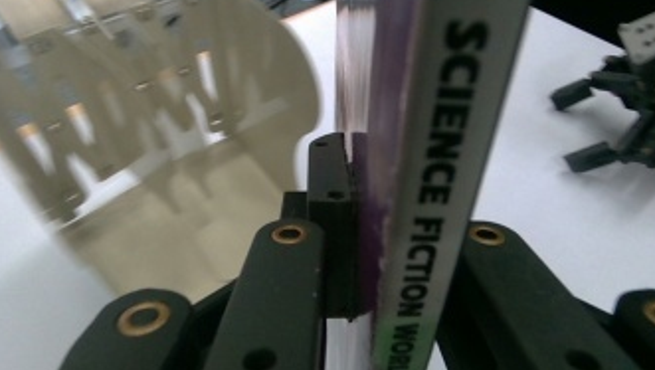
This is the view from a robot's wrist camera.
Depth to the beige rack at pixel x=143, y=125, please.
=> Somewhere near 340 mm.
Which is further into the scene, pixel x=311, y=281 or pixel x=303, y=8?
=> Looks like pixel x=303, y=8.
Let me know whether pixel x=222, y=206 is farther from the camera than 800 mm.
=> Nope
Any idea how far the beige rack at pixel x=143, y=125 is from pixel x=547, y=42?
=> 506 mm
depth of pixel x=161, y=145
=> It's about 364 mm away.
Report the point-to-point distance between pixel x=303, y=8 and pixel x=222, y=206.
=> Close to 1645 mm.
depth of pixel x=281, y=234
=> Somewhere near 81 mm.
